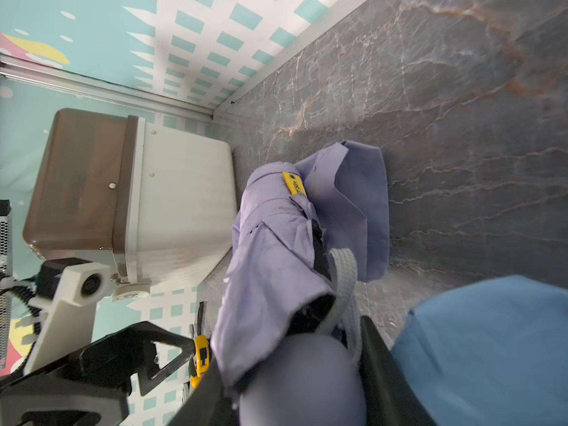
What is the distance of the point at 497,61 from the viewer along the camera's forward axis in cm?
9.7

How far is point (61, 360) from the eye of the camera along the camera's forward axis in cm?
21.6

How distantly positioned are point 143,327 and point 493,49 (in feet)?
1.20

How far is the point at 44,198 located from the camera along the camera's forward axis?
263 millimetres

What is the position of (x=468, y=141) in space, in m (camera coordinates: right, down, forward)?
(0.086, -0.031, 0.106)

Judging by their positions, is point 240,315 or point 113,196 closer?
point 240,315

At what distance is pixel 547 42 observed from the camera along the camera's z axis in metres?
0.08

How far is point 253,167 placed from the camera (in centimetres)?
33.2

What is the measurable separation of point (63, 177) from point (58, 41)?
0.28m

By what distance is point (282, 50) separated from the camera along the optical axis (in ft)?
1.03

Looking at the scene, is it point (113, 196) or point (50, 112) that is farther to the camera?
point (50, 112)

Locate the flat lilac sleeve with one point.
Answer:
(361,206)

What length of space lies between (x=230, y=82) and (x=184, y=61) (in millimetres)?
85

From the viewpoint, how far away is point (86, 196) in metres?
0.28

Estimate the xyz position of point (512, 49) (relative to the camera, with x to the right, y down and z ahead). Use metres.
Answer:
(0.095, -0.064, 0.092)

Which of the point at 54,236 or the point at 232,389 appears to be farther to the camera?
the point at 54,236

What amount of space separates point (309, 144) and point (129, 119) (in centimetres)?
26.4

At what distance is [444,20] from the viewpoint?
116mm
